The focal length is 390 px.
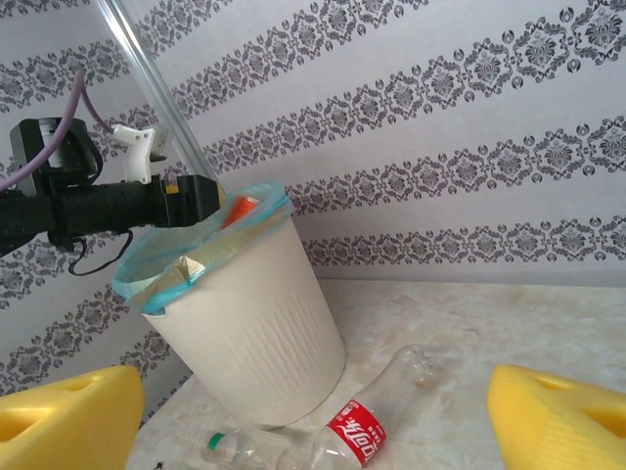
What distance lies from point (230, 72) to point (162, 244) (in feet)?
1.119

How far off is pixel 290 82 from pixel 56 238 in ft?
1.440

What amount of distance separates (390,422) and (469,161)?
38.4cm

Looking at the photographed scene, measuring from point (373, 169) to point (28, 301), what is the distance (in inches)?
24.67

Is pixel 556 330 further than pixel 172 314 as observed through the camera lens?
Yes

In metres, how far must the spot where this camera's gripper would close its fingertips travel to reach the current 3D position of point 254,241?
0.373

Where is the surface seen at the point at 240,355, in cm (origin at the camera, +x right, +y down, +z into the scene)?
(-9.4, 15.0, 49.4)

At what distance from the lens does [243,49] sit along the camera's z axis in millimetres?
672

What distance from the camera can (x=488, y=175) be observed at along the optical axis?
1.857 ft

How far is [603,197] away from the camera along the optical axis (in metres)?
0.499

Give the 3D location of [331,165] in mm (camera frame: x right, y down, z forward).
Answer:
(33, -135, 713)

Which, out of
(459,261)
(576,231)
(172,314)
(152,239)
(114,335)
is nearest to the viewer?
(172,314)

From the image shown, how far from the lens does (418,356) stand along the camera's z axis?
0.525 m

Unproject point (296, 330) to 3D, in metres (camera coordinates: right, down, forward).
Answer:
(-0.022, 0.124, 0.524)

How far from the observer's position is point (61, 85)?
69.6 centimetres

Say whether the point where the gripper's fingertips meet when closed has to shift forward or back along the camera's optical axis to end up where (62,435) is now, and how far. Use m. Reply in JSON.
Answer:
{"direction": "back", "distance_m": 0.027}

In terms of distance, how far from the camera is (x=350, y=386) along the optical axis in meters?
0.581

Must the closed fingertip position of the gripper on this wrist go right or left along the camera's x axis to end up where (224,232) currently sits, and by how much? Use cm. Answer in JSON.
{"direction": "left", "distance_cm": 10.2}

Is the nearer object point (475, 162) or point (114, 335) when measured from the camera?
point (475, 162)

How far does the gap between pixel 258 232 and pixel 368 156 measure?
28.7 centimetres

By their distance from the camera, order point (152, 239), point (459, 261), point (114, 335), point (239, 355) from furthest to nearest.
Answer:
point (114, 335), point (459, 261), point (152, 239), point (239, 355)

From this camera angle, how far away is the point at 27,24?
663 mm

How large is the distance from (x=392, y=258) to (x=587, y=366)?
366mm

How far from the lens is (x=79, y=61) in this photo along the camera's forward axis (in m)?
0.721

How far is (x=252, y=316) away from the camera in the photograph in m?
0.480

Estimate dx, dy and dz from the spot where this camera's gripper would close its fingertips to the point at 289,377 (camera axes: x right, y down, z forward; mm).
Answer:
(-34, 155, 437)
